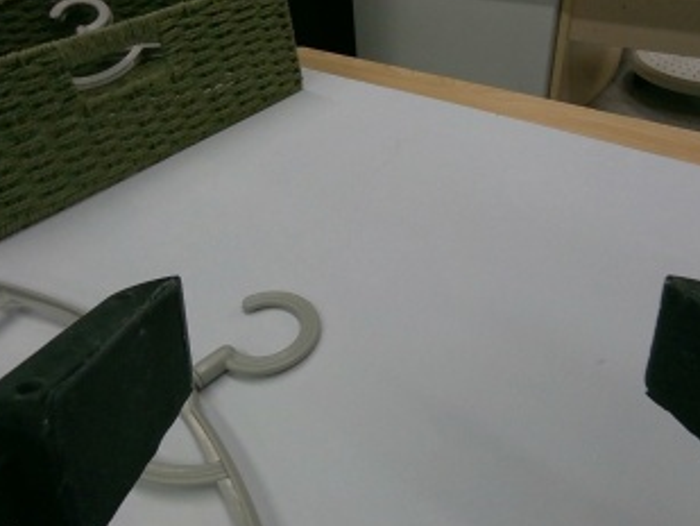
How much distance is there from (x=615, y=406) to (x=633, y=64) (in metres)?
1.846

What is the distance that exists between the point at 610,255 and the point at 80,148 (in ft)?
1.370

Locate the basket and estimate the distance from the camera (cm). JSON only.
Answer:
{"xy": [64, 116], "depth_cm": 40.4}

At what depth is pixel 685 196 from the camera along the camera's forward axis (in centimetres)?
33.7

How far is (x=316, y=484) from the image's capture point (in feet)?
0.736

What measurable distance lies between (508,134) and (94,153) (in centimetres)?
36.1

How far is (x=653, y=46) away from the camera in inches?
47.90

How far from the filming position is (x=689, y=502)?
194 mm

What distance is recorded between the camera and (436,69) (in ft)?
5.404

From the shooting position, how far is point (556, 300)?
0.930 feet

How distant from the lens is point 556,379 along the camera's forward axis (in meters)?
0.245

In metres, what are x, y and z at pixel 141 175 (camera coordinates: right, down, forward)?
(-0.190, -0.080, 0.460)

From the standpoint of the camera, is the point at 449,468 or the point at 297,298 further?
the point at 297,298

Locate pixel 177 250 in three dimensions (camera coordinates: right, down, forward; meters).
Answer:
(-0.126, -0.009, 0.368)

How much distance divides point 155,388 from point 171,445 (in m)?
0.192

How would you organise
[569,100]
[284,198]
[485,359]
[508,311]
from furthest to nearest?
[569,100] → [284,198] → [508,311] → [485,359]

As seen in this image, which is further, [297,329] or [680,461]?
[297,329]

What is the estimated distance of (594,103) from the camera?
1671mm
